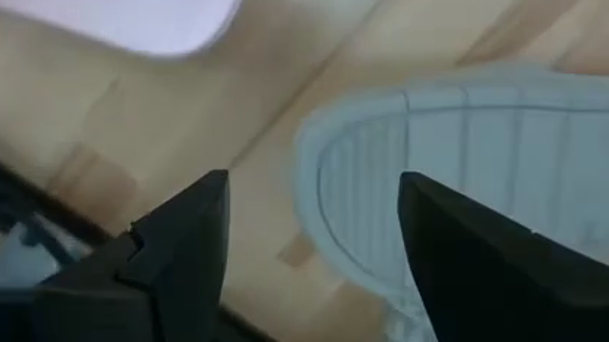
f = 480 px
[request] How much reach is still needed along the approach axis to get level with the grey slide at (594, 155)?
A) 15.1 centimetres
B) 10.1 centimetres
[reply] B
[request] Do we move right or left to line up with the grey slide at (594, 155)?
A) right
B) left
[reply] A
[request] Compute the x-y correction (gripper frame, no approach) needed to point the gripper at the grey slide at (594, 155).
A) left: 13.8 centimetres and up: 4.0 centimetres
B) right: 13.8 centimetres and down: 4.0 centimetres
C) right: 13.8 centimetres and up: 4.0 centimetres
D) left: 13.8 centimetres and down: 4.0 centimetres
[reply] B
